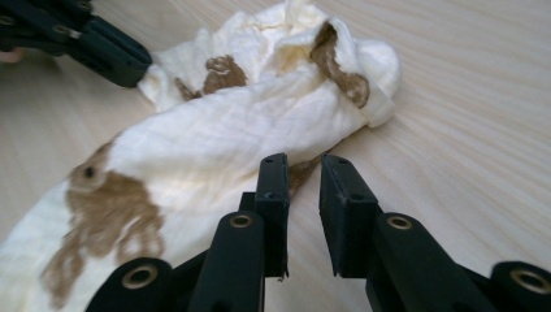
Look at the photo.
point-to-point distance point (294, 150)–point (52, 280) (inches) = 4.1
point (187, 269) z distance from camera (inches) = 2.4
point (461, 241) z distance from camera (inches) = 5.0
